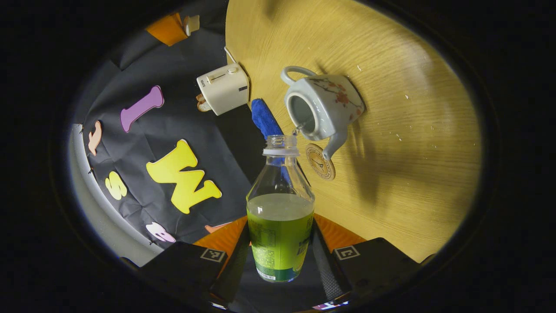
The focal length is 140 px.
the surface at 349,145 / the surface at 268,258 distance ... 6.6 inches
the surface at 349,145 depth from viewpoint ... 6.2 inches
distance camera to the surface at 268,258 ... 3.7 inches
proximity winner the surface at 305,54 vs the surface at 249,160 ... the surface at 305,54
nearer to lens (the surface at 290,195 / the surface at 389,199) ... the surface at 290,195
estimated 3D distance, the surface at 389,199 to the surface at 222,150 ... 22.8 inches
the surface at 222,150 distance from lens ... 21.8 inches
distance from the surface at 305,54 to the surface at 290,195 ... 7.2 inches
